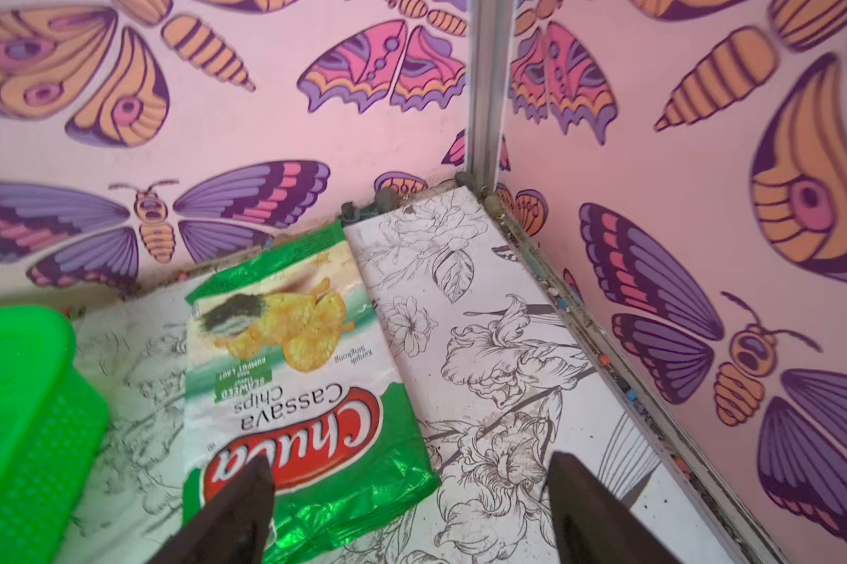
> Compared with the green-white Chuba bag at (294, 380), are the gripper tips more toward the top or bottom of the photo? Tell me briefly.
The gripper tips are nearer the bottom of the photo than the green-white Chuba bag at (294, 380).
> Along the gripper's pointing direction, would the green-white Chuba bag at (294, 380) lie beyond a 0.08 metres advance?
yes
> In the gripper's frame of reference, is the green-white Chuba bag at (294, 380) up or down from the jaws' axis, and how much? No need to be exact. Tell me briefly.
Move 14 centimetres down.
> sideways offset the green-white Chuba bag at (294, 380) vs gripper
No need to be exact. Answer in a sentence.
For the fingers to line up with the green-white Chuba bag at (294, 380), the hand should shift 11 centimetres to the left.
